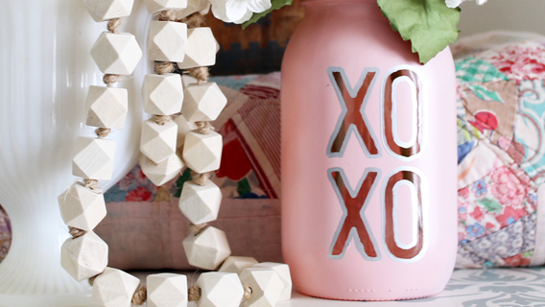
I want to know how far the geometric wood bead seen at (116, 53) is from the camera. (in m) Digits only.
0.506
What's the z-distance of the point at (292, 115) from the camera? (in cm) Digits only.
55.7
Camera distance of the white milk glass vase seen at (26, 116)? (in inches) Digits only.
20.7
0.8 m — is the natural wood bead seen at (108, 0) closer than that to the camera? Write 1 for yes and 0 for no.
1
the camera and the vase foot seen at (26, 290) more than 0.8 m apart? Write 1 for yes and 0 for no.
0
